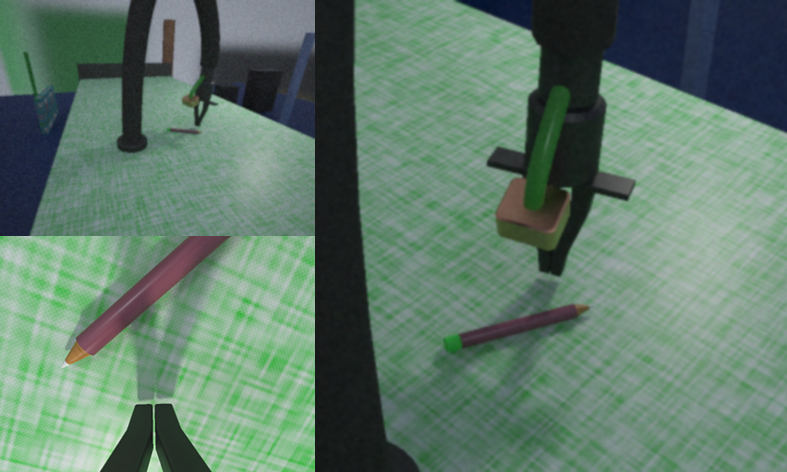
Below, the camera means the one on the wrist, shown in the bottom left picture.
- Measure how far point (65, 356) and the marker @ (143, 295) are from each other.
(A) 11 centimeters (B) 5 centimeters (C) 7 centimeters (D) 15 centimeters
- B
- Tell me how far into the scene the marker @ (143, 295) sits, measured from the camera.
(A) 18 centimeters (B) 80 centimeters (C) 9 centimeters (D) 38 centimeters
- C
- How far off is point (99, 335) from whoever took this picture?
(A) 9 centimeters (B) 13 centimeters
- A
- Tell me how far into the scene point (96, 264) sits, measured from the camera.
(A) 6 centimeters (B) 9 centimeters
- B
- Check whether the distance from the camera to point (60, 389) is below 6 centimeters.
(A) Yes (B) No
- B
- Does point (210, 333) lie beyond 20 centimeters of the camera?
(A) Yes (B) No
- B
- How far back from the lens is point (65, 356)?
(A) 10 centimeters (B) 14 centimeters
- A
